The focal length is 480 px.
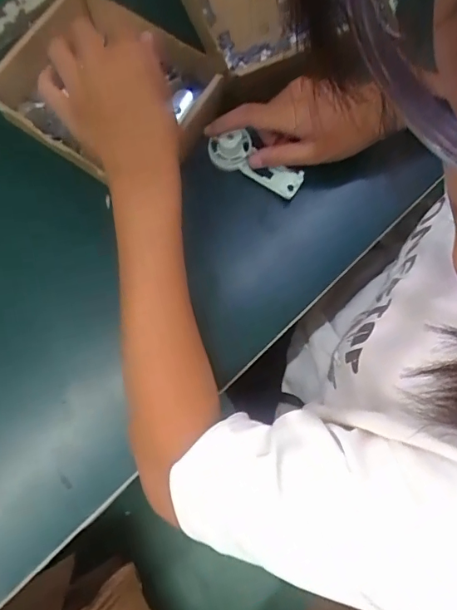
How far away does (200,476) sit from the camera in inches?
12.25

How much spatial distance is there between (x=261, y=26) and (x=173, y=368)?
0.351 meters

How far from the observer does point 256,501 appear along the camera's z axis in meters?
0.284

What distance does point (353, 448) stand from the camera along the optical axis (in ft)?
0.797

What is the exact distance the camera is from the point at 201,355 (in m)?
0.404

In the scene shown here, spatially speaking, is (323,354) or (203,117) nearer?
(203,117)

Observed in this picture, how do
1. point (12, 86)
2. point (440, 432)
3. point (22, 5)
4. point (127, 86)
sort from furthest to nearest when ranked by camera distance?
point (22, 5) > point (12, 86) > point (127, 86) > point (440, 432)

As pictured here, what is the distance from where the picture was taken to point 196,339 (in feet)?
1.311

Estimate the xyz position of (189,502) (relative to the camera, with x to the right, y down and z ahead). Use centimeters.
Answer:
(-2.5, 12.7, 31.2)

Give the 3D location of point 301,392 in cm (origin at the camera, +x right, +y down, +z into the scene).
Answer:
(7.5, 9.1, 50.1)

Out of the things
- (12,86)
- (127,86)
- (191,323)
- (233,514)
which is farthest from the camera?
(12,86)

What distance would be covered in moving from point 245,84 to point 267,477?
1.048 ft

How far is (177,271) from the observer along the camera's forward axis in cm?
37.5

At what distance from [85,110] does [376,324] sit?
9.88 inches

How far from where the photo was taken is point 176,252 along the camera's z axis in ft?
1.208

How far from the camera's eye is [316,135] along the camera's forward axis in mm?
416

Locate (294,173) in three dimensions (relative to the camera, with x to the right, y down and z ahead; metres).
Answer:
(0.060, -0.120, 0.441)

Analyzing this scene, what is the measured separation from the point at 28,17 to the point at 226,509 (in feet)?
1.672

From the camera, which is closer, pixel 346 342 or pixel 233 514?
pixel 233 514

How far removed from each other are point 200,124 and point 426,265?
0.224 m

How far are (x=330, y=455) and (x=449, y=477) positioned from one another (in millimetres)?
65

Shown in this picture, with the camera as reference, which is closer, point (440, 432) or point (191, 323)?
point (440, 432)

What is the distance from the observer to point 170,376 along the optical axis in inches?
15.65
